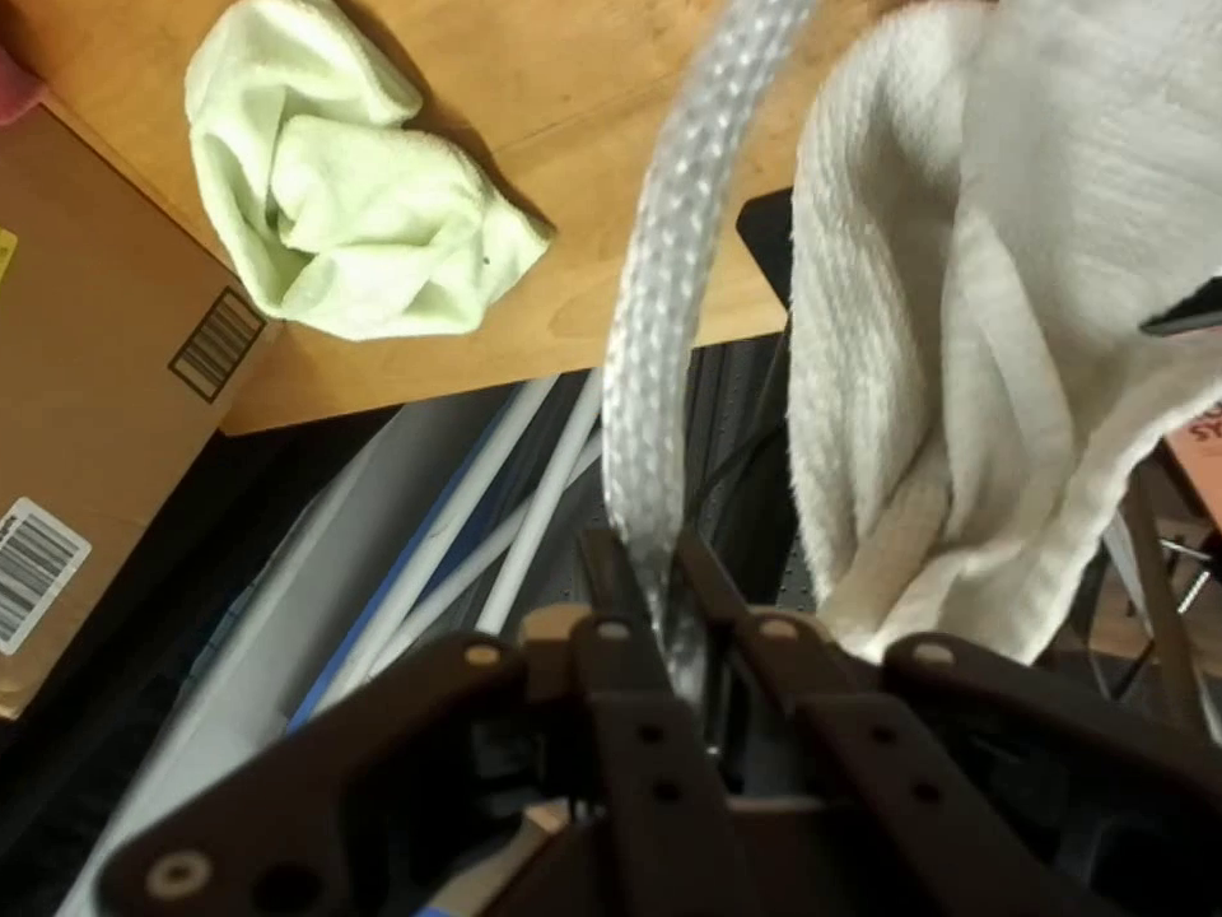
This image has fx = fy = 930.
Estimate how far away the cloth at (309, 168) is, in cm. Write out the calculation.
Real span ≈ 19.0 cm
Opposite edges: (198, 51), (463, 332)
Apparent span = √((463 − 198)² + (332 − 51)²) = 386 px
Distance = focal length × real span ÷ apparent span = 930 × 19.0 ÷ 386 = 45.8 cm
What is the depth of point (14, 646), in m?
0.520
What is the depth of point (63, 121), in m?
0.575
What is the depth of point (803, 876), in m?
0.084
